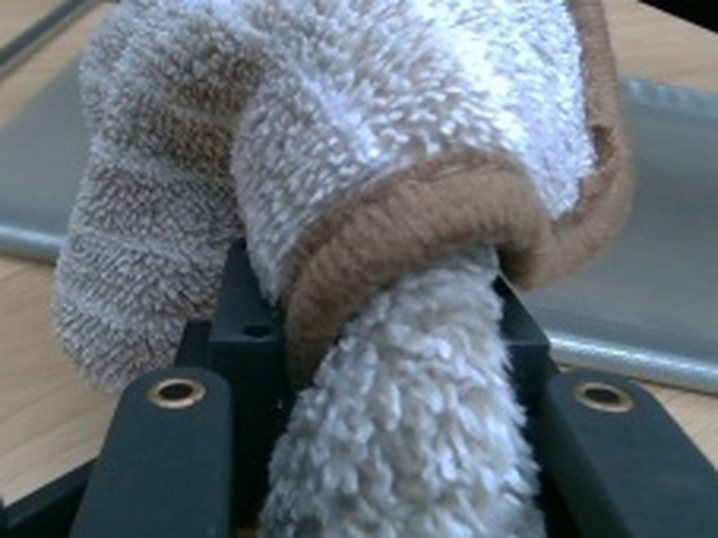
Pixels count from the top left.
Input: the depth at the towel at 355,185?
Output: roughly 3.1 inches
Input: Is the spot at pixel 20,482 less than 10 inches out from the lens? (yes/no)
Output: yes
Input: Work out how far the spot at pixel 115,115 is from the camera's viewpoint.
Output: roughly 4.4 inches
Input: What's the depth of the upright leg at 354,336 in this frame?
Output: upright leg not found
